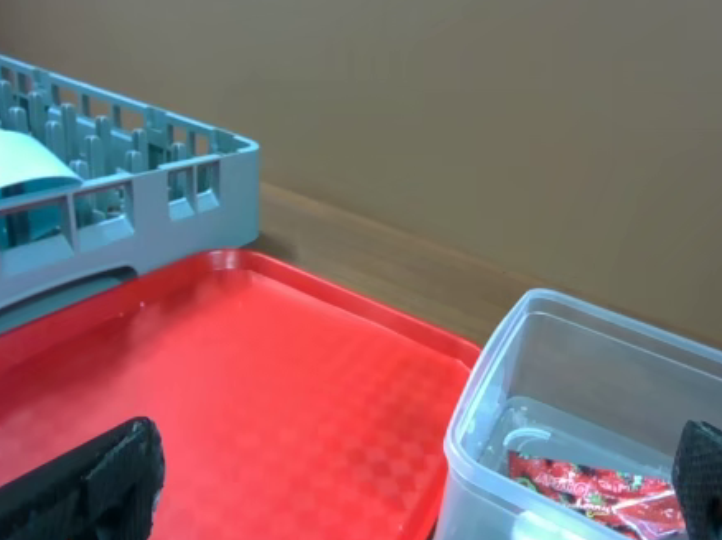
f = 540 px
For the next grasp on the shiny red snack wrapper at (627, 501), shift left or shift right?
right
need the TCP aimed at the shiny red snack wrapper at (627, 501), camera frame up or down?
down
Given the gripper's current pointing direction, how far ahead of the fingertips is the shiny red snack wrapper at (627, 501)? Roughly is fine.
158 mm
